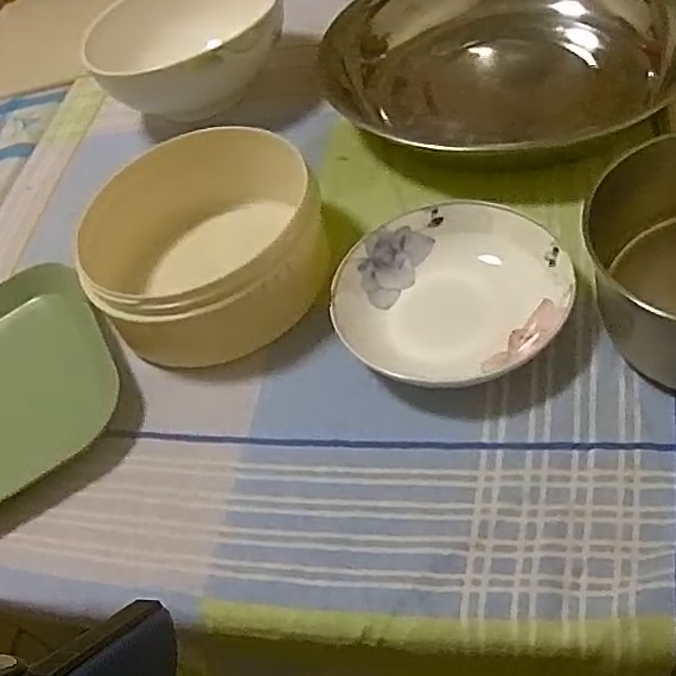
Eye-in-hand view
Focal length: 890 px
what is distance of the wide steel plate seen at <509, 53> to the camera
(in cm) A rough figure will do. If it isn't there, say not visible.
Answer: Approx. 49 cm.
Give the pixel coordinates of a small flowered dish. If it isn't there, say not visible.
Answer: <453, 291>
